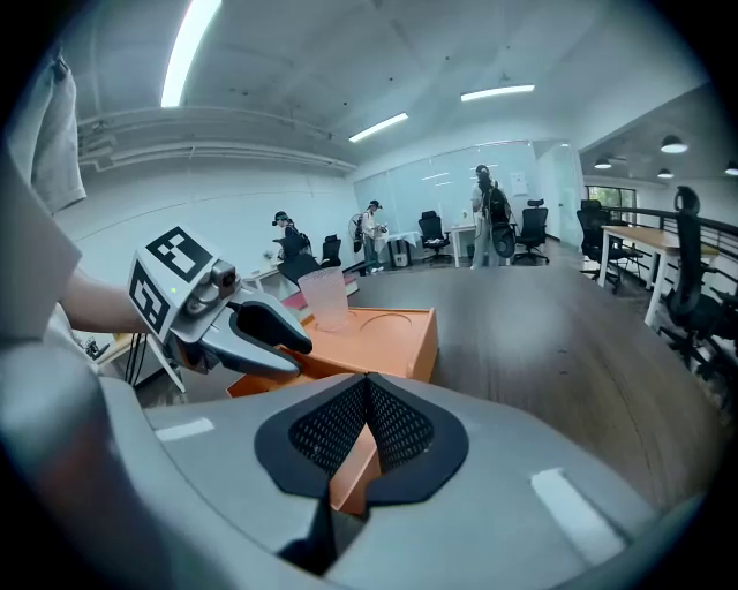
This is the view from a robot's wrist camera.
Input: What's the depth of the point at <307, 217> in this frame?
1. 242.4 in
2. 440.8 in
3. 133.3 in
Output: 3. 133.3 in
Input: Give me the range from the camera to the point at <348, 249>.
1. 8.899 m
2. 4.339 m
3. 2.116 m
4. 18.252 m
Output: 2. 4.339 m
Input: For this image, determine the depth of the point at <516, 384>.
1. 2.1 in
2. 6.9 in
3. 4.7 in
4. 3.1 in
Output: 2. 6.9 in
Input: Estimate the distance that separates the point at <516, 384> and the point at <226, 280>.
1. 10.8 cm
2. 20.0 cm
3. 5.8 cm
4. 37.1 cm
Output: 4. 37.1 cm
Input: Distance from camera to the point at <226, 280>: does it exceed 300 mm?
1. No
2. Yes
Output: 1. No
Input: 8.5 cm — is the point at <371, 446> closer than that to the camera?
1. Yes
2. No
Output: 2. No
